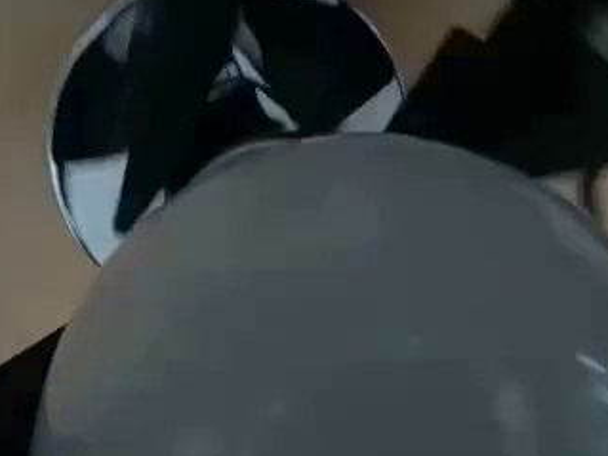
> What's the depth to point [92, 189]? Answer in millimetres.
172 mm
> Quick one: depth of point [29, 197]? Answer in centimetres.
17 cm
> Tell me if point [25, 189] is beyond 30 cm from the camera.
No
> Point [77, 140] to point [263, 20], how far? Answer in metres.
0.06 m
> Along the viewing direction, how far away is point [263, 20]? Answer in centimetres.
16 cm
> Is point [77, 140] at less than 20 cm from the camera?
Yes
